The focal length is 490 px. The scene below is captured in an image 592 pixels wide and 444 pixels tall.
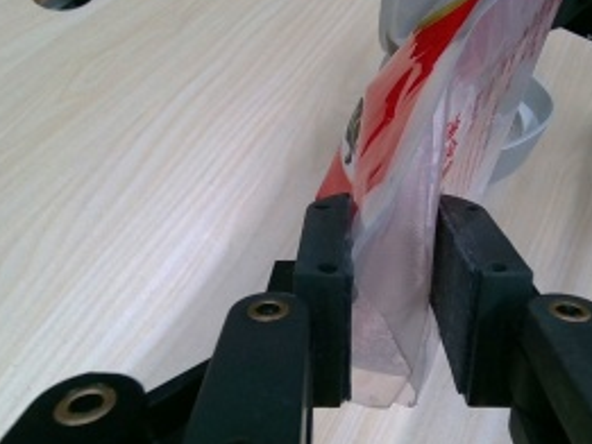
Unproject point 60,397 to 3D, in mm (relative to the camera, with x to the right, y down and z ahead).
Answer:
(-30, 22, 66)

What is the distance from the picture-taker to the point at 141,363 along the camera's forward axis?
0.936 ft

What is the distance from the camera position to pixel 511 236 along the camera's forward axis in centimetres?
34.0

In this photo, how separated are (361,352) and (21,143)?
1.108ft

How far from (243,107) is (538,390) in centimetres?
34.9

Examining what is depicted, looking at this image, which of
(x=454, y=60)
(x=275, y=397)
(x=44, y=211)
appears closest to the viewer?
(x=275, y=397)

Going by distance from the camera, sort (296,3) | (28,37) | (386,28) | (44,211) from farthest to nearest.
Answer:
(296,3) > (28,37) > (44,211) > (386,28)

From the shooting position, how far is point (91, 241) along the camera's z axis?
325 mm

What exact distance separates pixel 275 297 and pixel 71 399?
31mm

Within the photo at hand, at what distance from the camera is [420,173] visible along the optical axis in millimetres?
100

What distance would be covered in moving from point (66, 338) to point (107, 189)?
0.338 ft

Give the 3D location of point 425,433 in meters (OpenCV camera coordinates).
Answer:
(0.074, 0.121, 0.268)

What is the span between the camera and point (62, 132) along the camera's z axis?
370mm

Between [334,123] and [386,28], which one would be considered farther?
[334,123]

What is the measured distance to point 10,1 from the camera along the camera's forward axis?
440 millimetres

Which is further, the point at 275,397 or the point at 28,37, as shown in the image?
the point at 28,37

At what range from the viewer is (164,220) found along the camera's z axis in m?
0.336

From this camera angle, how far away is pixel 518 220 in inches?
13.72

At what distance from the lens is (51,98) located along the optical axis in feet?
1.266

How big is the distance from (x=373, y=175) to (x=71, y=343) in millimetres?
241

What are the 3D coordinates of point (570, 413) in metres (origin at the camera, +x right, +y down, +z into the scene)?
(0.034, 0.024, 0.057)

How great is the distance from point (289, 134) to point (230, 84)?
0.223ft
